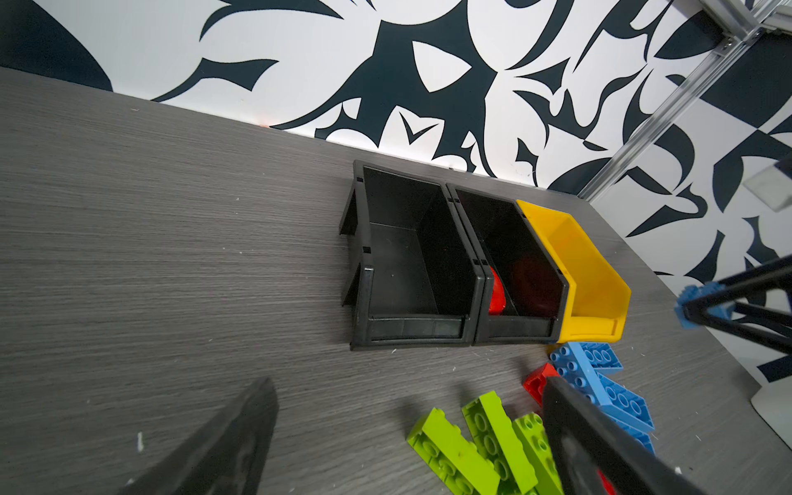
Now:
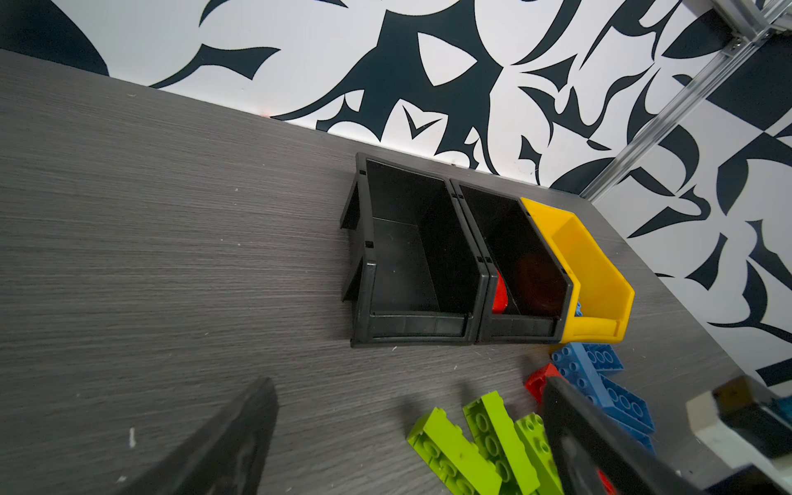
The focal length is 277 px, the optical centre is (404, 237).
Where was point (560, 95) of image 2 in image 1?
[554, 98]
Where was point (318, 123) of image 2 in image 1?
[317, 131]
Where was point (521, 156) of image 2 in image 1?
[518, 158]
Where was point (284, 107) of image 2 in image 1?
[283, 116]
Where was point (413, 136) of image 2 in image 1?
[411, 142]
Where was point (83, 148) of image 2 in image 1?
[89, 163]
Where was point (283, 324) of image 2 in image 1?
[284, 330]
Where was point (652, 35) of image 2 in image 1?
[644, 37]
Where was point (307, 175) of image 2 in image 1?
[307, 182]
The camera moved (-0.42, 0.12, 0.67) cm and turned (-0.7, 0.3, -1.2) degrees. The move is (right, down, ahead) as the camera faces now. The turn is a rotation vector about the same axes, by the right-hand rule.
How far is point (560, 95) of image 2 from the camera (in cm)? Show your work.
Match in image 1: (554, 98)
Lens distortion: small, but non-square pixels can throw off triangulation
Estimated depth ≈ 57.6 cm
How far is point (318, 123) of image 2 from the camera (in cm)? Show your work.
Match in image 1: (317, 131)
Lens distortion: small
Without the rotation = (317, 131) rotated by (0.7, -0.3, 1.2) degrees = (317, 125)
Parallax in y = 125 − 123 = 2 px, too small to triangulate
Estimated depth ≈ 49.4 cm
